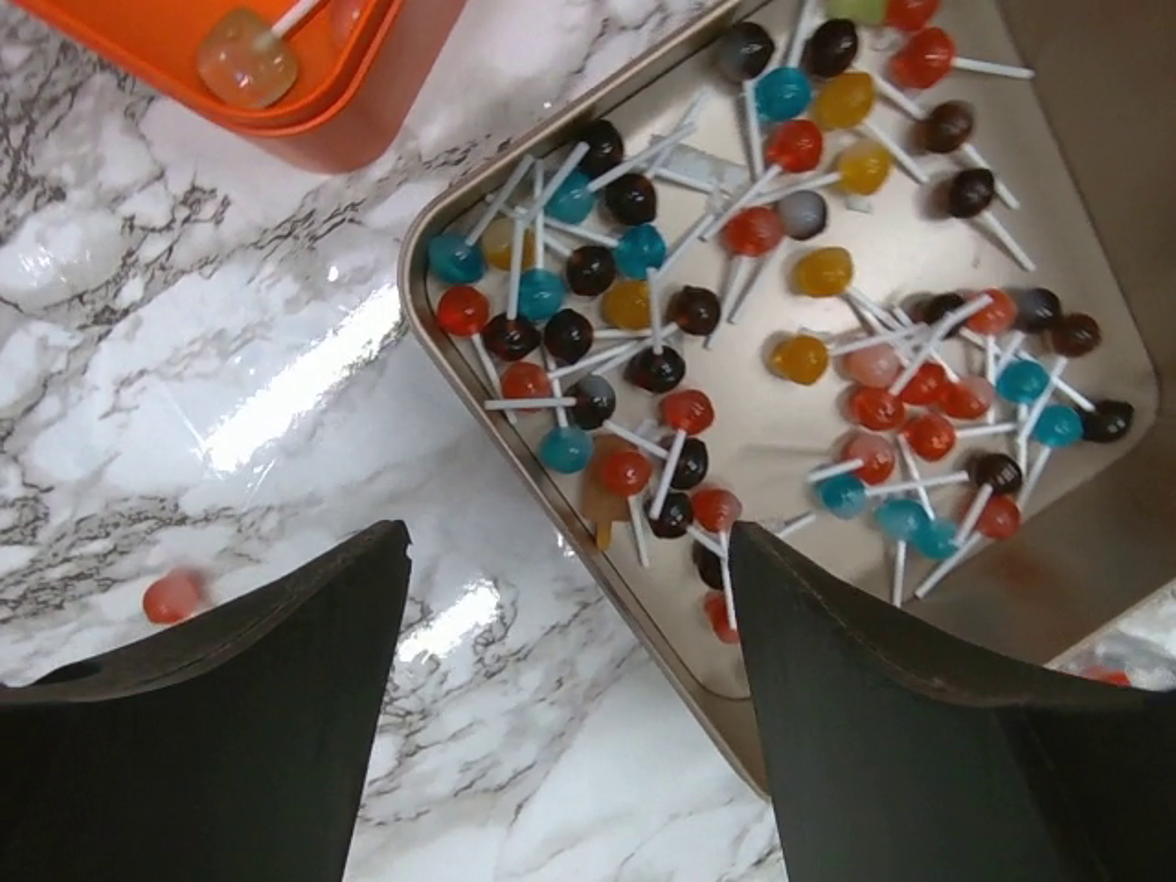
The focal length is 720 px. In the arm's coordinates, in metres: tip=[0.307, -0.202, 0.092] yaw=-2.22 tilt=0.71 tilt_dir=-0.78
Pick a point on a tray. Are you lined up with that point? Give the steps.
Tray: at (1039, 592)
Spot straight below the gripper: (551, 494)
Gap right in the image: about 0.146 m
Gap up in the image: about -0.035 m
Image right, in the arm's axes = (cos(yaw), sin(yaw)) = (cos(-2.22), sin(-2.22)) = (-0.605, -0.797)
Image up, in the arm's axes = (-sin(yaw), cos(yaw)) = (0.797, -0.605)
Move = gap right * image right + gap up * image up = 0.146 * (-0.605, -0.797) + (-0.035) * (0.797, -0.605) = (-0.116, -0.095) m
New position = tip + move = (0.307, -0.202) + (-0.116, -0.095) = (0.191, -0.297) m
Length of the move = sqrt((-0.116)^2 + (-0.095)^2) = 0.150 m
Lined up (within 0.02 m)? 0.150 >= 0.02, so no
